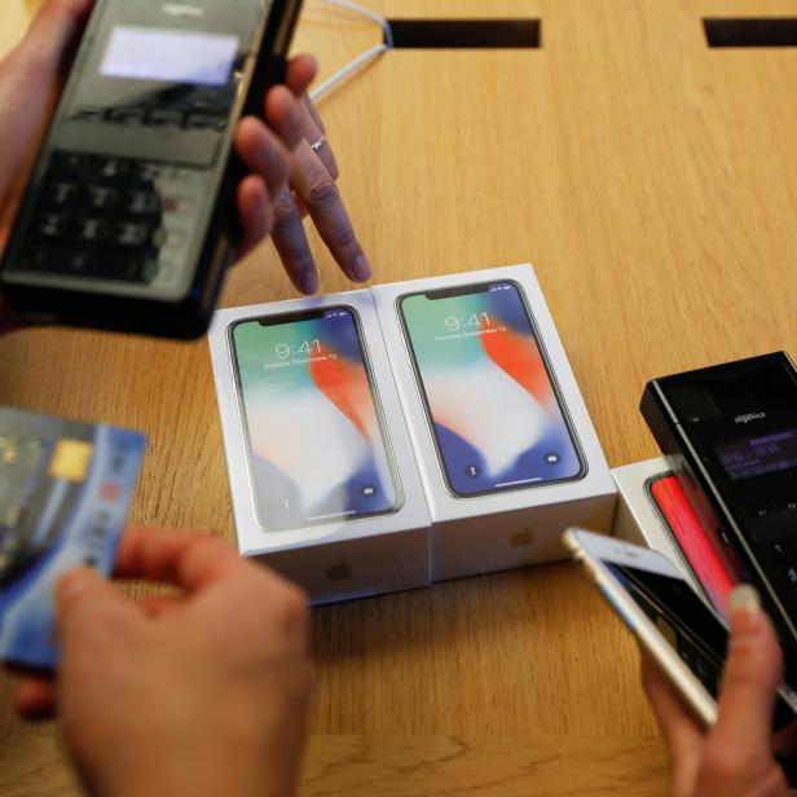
Am I right that the iphone x box located at 493,419 is wider than 50 mm? Reply YES or NO.
Answer: YES.
Depth to the iphone x box located at 493,419, please. (Unit: mm) Number only.
Answer: 691
What's the span of the iphone x box located at 493,419 along its longest direction? (Unit: mm) Number only.
Answer: 148
